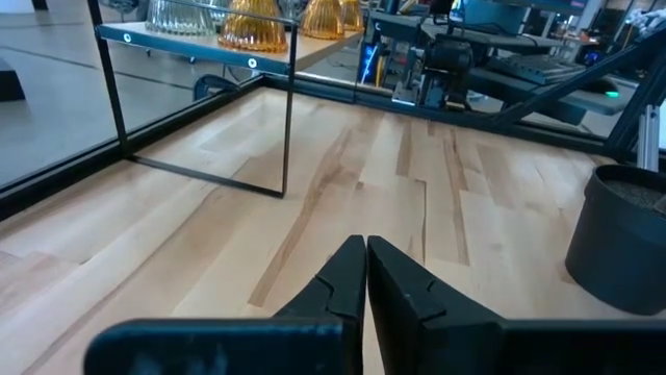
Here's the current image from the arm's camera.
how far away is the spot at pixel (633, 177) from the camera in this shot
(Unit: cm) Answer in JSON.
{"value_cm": 31.9}
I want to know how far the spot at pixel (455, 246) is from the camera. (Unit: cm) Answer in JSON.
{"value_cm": 30.7}
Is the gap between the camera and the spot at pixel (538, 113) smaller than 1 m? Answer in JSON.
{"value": true}
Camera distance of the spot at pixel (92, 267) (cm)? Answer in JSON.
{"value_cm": 23.9}
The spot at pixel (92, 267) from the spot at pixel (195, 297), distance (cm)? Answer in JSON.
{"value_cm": 8.1}
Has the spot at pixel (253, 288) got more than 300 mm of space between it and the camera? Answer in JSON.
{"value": false}
